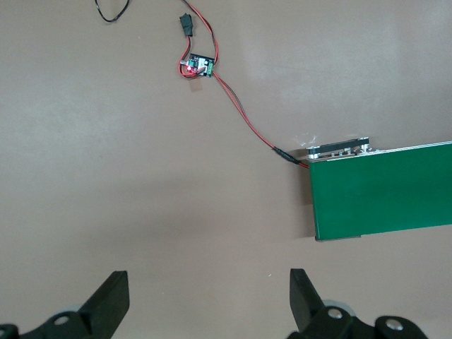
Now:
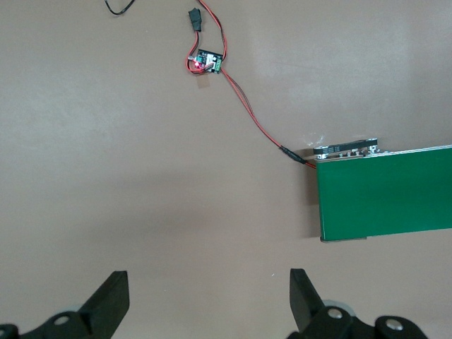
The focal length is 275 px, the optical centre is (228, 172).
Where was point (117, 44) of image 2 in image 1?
[111, 50]
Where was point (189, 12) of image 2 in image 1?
[180, 17]
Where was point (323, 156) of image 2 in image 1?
[316, 156]
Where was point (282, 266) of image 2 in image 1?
[278, 266]
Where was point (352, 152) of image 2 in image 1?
[344, 152]
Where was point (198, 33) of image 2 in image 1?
[190, 38]
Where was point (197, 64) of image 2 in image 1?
[189, 68]
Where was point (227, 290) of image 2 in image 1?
[225, 292]
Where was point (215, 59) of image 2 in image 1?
[206, 63]
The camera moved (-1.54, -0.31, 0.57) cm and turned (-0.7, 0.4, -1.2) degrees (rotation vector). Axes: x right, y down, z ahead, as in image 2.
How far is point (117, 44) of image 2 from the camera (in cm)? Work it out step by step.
Same point in image 1: (111, 50)
Lens distortion: small
Corrected for the turn = (111, 50) rotated by (0.7, -0.4, 1.2) degrees = (111, 43)
Disparity in x = 111 - 117 = -6 px, too small to triangulate
Depth by eye: about 53.3 cm
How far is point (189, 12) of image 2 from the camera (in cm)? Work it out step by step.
Same point in image 1: (180, 17)
Lens distortion: small
Corrected for the turn = (180, 17) rotated by (0.7, -0.4, 1.2) degrees = (181, 11)
Disparity in x = 181 - 189 = -8 px, too small to triangulate
Depth by eye: about 50.2 cm
